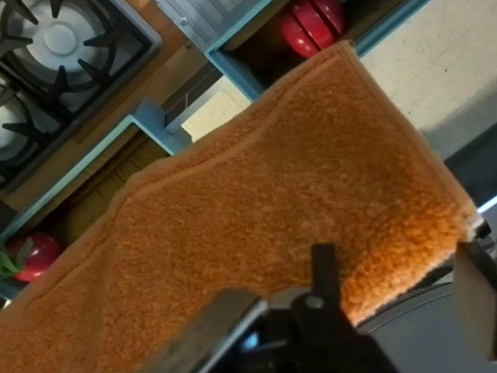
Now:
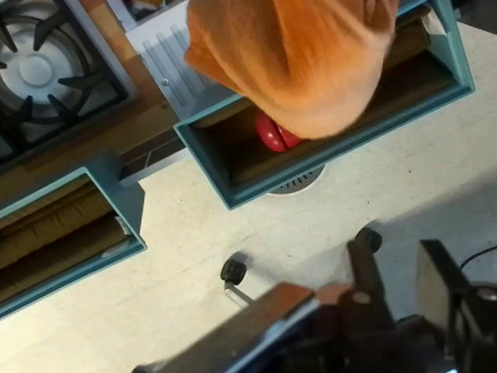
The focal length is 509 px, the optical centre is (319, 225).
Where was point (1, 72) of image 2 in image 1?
[29, 48]
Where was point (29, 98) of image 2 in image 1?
[61, 68]
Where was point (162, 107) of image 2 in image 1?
[187, 48]
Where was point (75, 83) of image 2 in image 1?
[99, 42]
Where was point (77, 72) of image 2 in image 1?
[98, 30]
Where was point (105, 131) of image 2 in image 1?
[139, 85]
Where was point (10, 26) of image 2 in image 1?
out of view
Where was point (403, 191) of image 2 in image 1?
[443, 93]
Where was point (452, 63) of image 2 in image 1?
out of view
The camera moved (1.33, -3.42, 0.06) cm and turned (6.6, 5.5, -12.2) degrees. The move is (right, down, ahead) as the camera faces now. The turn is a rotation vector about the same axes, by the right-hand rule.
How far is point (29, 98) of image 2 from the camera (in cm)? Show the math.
In image 1: (61, 68)
Lens distortion: small
With the camera's turn undone = (61, 68) rotated by (-6.6, -5.5, 12.2) degrees = (42, 67)
Disparity in y = 67 - 98 = -31 px
Pixels from centre = 67 - 225 = -158 px
Depth = (focal length × move down - pixels from centre × move ahead) / disparity = (509 × (-3.42) - (-158) × 0.06) / (-31) = (-1740.78 - (-9.48)) / (-31) = -1731.3 / (-31) = 55.8 cm
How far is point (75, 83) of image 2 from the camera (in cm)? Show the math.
In image 1: (99, 42)
Lens distortion: small
With the camera's turn undone = (99, 42) rotated by (-6.6, -5.5, 12.2) degrees = (87, 52)
Disparity in y = 52 - 83 = -31 px
Pixels from centre = 52 - 225 = -173 px
Depth = (focal length × move down - pixels from centre × move ahead) / disparity = (509 × (-3.42) - (-173) × 0.06) / (-31) = (-1740.78 - (-10.38)) / (-31) = -1730.4 / (-31) = 55.8 cm
